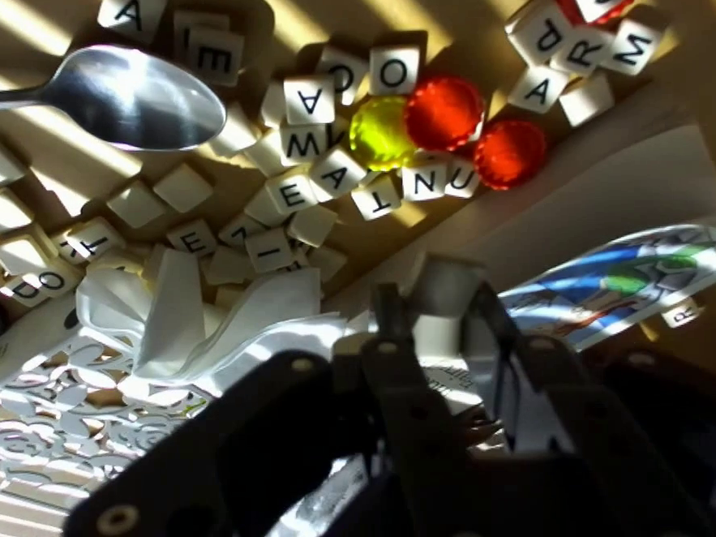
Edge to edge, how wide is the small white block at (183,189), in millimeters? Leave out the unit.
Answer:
19
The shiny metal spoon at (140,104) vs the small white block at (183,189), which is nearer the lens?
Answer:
shiny metal spoon
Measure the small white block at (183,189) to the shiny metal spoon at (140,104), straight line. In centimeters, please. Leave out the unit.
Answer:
4.6
